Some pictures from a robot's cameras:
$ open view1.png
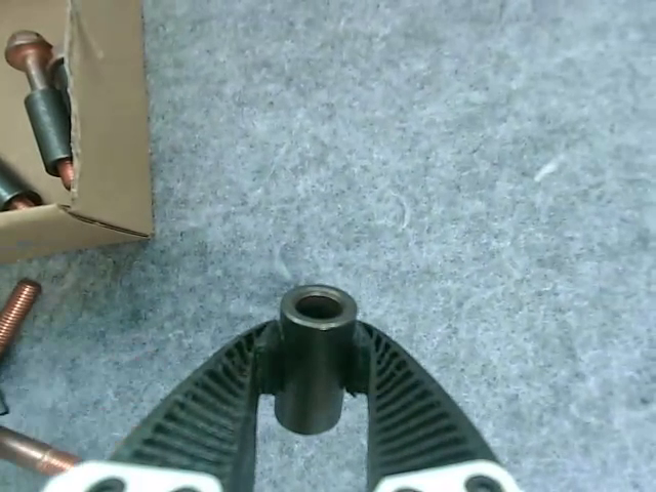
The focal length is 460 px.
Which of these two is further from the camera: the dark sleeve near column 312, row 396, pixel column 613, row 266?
As for the dark sleeve near column 312, row 396 and pixel column 613, row 266, the farther away is pixel column 613, row 266.
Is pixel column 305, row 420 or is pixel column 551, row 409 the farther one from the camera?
Comparing pixel column 305, row 420 with pixel column 551, row 409, the object at greater depth is pixel column 551, row 409.
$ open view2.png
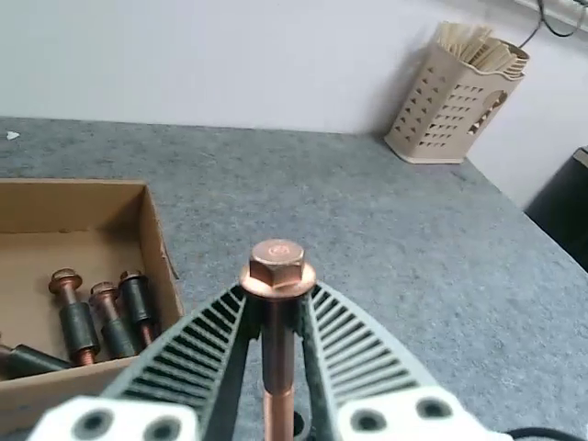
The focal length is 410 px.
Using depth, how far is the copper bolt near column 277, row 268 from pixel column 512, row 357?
The direct distance between the copper bolt near column 277, row 268 and pixel column 512, row 357 works out to 38.4 cm.
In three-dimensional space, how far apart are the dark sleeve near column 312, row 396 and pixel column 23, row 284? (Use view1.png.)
The dark sleeve near column 312, row 396 and pixel column 23, row 284 are 15.6 cm apart.
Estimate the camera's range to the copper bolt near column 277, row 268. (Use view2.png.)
Measured from the camera, the copper bolt near column 277, row 268 is 11.2 cm away.
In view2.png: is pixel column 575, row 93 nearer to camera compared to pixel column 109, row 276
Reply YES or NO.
NO
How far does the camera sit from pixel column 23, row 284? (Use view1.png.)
Pixel column 23, row 284 appears at a camera distance of 19.9 cm.
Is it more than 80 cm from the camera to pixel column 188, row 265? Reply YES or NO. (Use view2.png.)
NO
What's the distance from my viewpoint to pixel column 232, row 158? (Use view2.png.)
The camera's distance to pixel column 232, row 158 comes out to 49.4 cm.
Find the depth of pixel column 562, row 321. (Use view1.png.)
Along the camera's viewing axis, pixel column 562, row 321 is 16.3 cm out.
